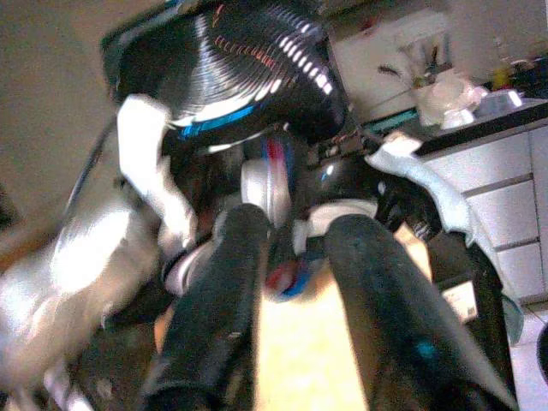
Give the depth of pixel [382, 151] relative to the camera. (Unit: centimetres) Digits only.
59.1

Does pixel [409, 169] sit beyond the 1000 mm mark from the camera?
No

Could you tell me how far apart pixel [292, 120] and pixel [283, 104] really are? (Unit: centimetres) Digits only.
3.6

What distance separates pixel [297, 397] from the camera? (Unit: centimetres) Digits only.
40.4

